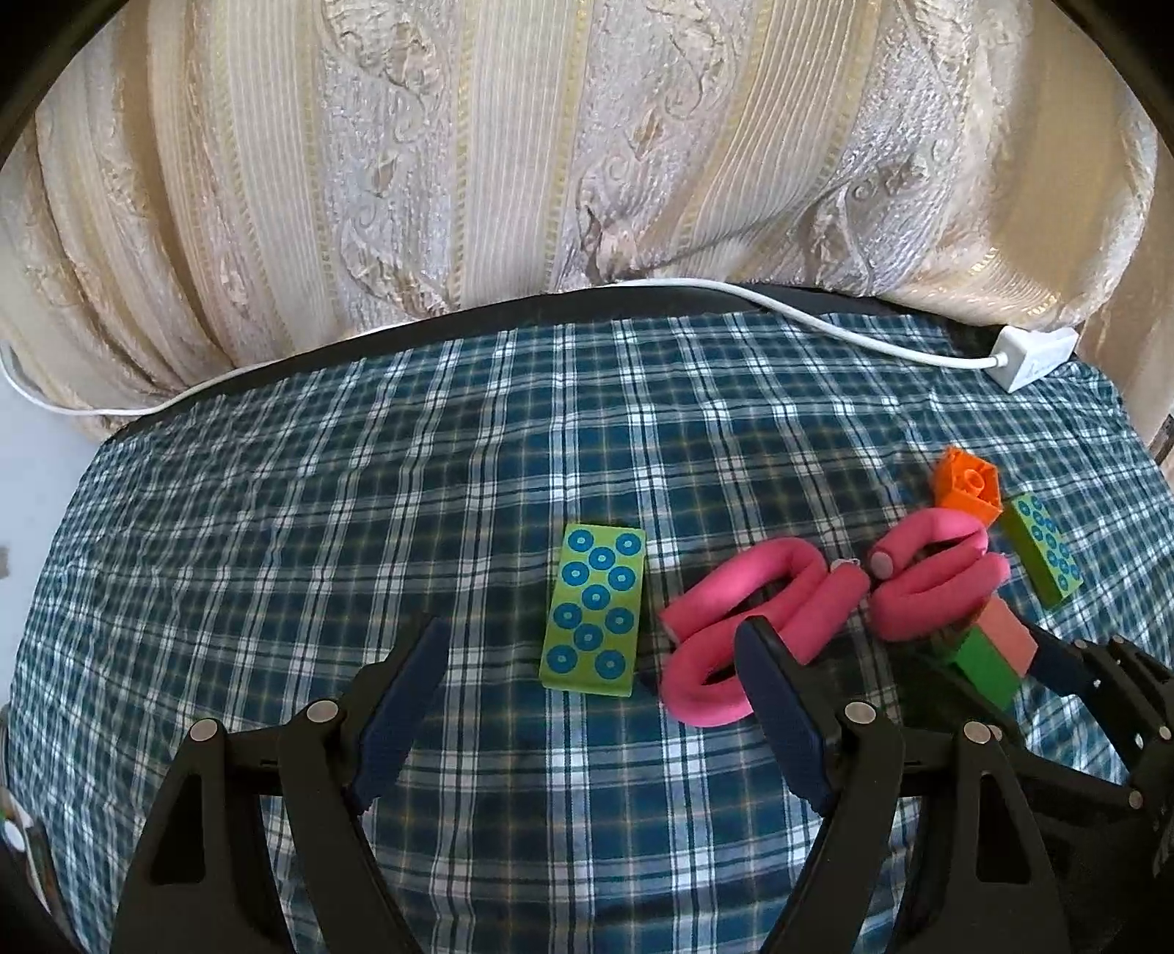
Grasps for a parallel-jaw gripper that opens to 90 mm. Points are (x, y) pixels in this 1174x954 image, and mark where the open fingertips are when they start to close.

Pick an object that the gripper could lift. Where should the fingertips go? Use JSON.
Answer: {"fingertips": [[547, 715], [638, 525]]}

